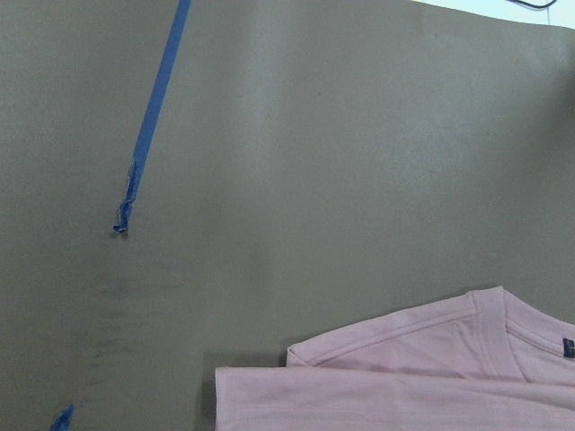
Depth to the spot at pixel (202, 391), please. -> 25.1 cm.
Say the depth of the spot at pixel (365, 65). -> 34.4 cm.
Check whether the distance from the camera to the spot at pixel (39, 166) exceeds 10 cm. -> Yep.
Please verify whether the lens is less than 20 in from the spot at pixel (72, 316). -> Yep.
